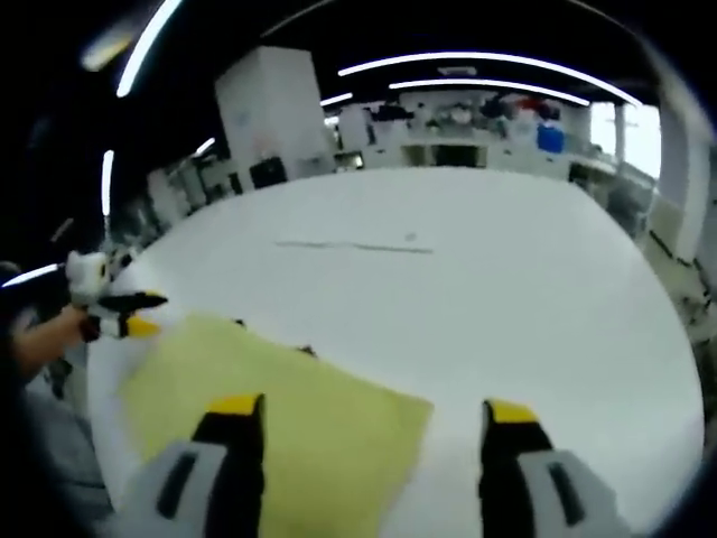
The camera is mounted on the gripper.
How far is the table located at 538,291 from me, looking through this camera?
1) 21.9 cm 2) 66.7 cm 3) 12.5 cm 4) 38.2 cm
1)
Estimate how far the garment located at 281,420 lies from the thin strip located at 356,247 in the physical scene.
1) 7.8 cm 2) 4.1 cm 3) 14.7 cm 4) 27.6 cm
4)
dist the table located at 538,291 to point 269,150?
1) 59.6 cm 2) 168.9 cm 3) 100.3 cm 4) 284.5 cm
4)
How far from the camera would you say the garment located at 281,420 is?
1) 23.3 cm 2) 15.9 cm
2)
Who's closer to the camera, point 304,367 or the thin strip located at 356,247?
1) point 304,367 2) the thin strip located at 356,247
1)
